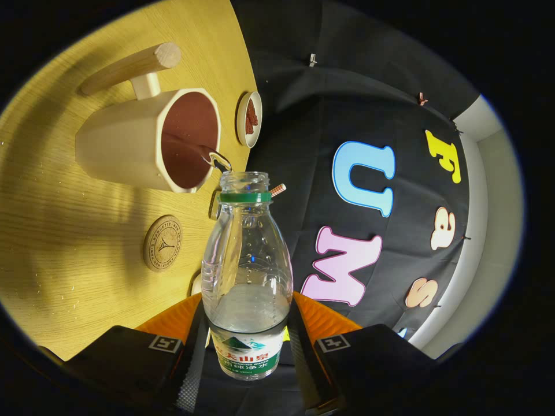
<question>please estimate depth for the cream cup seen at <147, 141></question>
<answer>From the lens, the cream cup seen at <147, 141> is about 6.8 centimeters away.</answer>
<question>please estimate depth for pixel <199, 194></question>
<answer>From the lens, pixel <199, 194> is about 36.3 centimeters away.</answer>
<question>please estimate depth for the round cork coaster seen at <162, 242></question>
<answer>From the lens, the round cork coaster seen at <162, 242> is about 24.6 centimeters away.</answer>
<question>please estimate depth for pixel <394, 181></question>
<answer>From the lens, pixel <394, 181> is about 70.8 centimeters away.</answer>
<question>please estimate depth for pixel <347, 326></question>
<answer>From the lens, pixel <347, 326> is about 8.3 centimeters away.</answer>
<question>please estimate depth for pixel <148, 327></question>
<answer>From the lens, pixel <148, 327> is about 6.8 centimeters away.</answer>
